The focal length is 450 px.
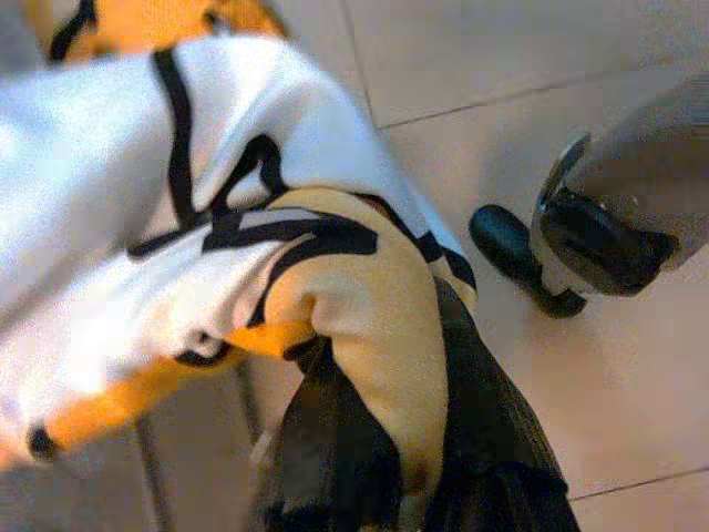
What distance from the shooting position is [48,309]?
10.1 cm

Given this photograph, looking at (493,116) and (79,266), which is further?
(493,116)

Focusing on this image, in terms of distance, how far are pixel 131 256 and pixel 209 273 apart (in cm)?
3.0

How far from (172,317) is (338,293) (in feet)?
0.13

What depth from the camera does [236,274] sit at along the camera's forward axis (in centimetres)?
7.4

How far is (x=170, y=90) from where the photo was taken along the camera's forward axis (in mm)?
101

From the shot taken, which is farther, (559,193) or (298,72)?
(559,193)

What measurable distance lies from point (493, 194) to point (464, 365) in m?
0.63

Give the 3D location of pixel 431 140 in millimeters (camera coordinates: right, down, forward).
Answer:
(102, -180, 643)

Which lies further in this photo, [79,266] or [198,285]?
[79,266]

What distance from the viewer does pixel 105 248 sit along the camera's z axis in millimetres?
102

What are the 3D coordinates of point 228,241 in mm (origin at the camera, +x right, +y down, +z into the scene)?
(-23, -4, 80)

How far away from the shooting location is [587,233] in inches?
11.55

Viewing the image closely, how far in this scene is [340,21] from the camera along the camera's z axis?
644mm

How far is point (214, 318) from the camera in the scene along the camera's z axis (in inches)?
3.00

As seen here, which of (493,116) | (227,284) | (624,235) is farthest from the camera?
(493,116)

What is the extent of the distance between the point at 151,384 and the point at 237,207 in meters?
0.04

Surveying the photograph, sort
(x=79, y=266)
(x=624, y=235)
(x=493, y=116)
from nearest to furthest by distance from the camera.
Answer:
(x=79, y=266) → (x=624, y=235) → (x=493, y=116)

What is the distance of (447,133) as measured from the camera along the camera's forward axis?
643 mm

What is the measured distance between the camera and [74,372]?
0.10 meters

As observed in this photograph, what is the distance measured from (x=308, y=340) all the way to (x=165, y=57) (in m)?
0.07

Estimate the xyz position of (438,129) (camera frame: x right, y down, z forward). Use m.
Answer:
(0.111, -0.196, 0.643)

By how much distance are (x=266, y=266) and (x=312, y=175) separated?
0.119 feet
